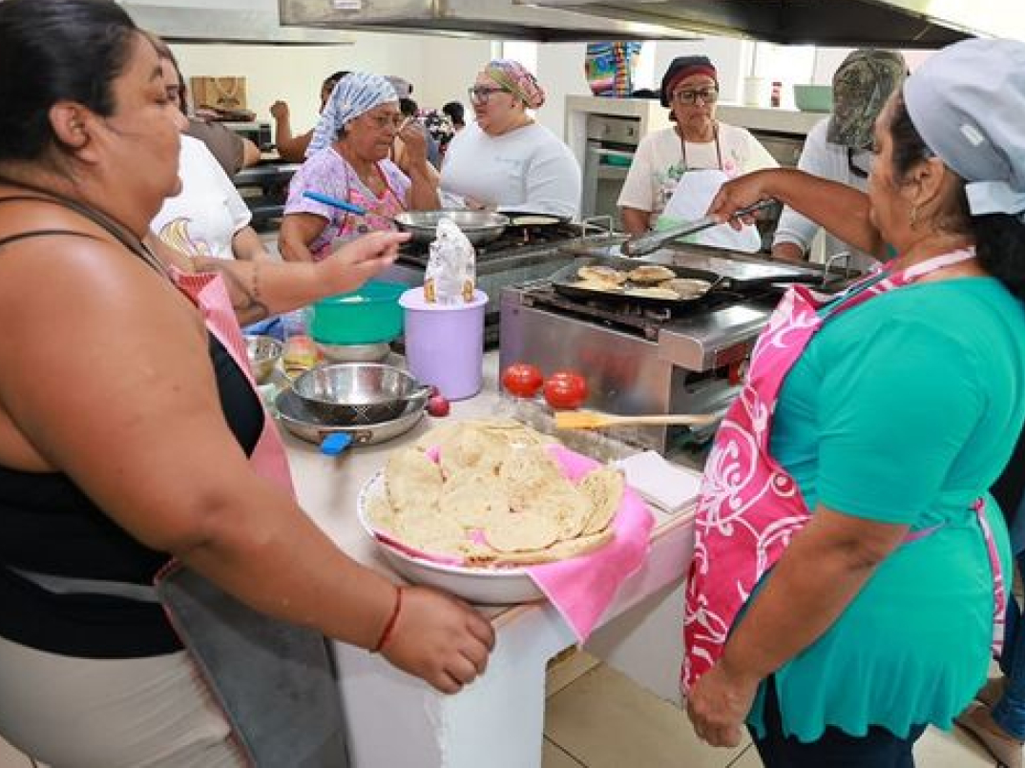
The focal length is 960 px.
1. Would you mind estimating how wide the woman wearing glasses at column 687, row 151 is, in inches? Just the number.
15.9
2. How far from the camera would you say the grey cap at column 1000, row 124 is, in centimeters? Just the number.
99.5
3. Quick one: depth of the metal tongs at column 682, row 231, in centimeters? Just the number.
181.4
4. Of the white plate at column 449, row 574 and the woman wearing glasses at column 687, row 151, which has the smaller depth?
white plate
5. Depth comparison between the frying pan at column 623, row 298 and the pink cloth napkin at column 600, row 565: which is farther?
frying pan
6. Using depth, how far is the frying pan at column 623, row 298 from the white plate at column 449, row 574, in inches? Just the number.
25.3
